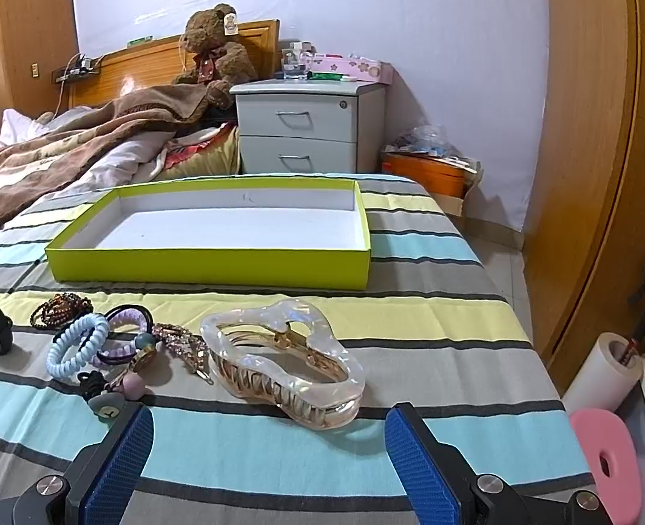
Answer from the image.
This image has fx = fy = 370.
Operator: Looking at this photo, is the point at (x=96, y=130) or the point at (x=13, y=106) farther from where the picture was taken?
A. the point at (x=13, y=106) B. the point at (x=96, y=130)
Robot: A. the point at (x=13, y=106)
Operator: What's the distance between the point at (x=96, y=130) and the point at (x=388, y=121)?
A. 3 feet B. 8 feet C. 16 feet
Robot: A. 3 feet
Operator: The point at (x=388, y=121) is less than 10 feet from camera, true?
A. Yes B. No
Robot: A. Yes
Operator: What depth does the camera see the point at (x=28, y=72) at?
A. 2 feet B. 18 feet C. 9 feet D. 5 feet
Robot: D. 5 feet
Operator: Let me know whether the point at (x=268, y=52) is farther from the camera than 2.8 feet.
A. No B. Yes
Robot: B. Yes
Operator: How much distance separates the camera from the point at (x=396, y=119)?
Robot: 5 feet
